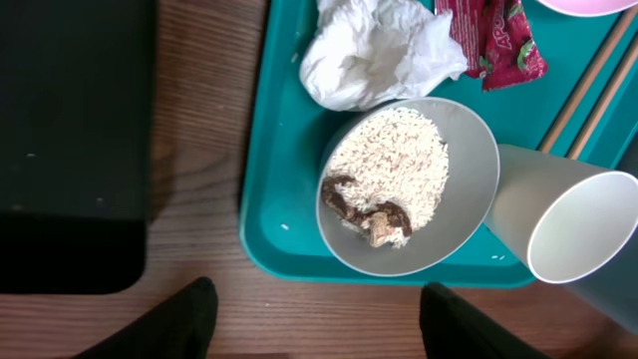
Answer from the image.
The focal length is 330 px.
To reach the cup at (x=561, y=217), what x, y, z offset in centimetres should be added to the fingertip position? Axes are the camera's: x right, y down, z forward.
(17.0, -0.7, 13.0)

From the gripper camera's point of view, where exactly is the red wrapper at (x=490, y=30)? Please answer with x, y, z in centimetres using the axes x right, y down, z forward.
(9.5, -8.3, 17.8)

